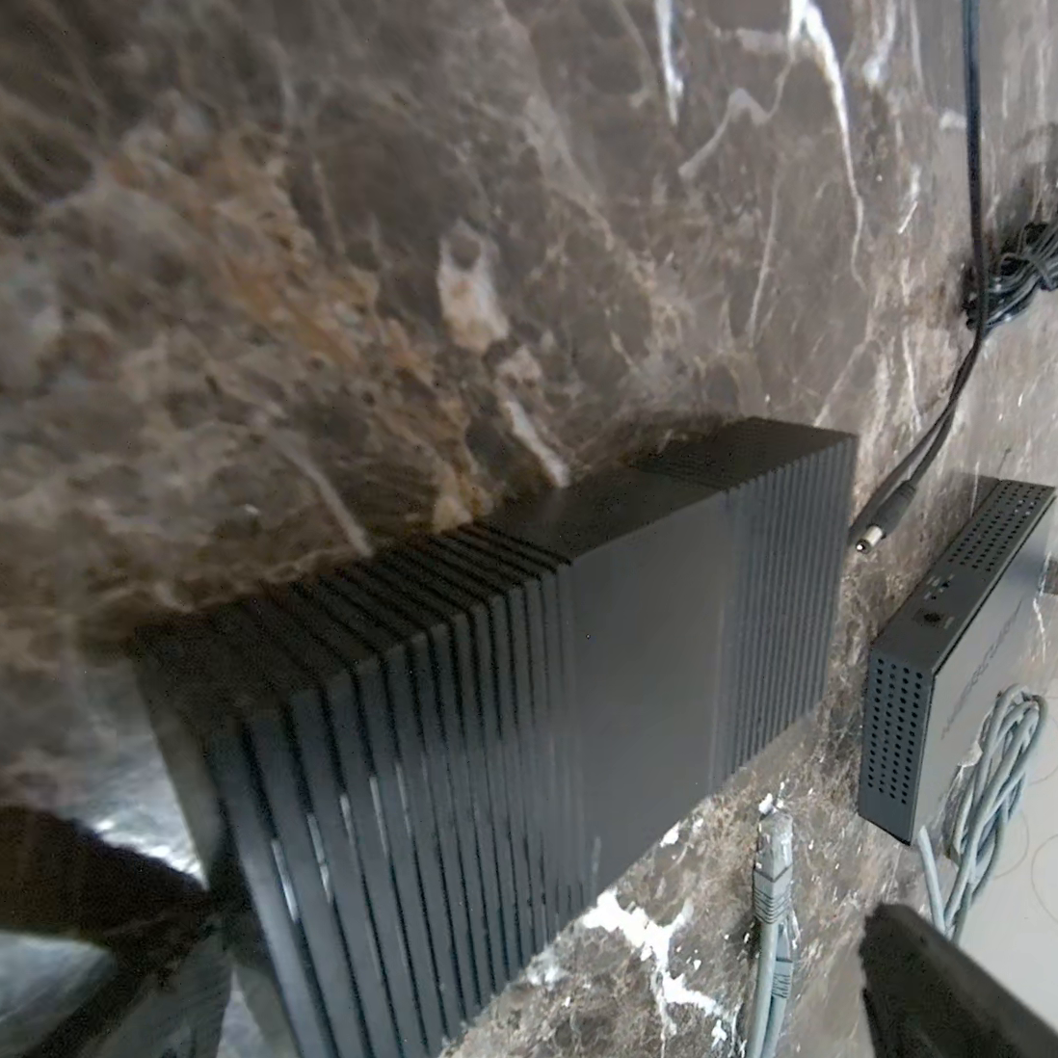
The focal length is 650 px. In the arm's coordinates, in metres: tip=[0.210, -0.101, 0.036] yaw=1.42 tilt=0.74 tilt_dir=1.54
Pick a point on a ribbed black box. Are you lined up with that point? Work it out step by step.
Ribbed black box: pixel (444, 725)
Spot straight below the gripper: (503, 915)
Gap right in the picture ≈ -0.007 m
Gap up in the picture ≈ 0.034 m
Picture right, in the arm's axes = (cos(yaw), sin(yaw)) = (cos(1.42), sin(1.42)) = (0.150, 0.989)
Picture up, in the arm's axes = (-sin(yaw), cos(yaw)) = (-0.989, 0.150)
Move = gap right × picture right + gap up × picture up = -0.007 × (0.150, 0.989) + 0.034 × (-0.989, 0.150) = (-0.035, -0.002) m
Goal = tip + move = (0.210, -0.101) + (-0.035, -0.002) = (0.175, -0.103) m
Length of the move = √((-0.035)² + (-0.002)²) = 0.035 m
Lined up (within 0.02 m)? 0.035 ≥ 0.02, so no
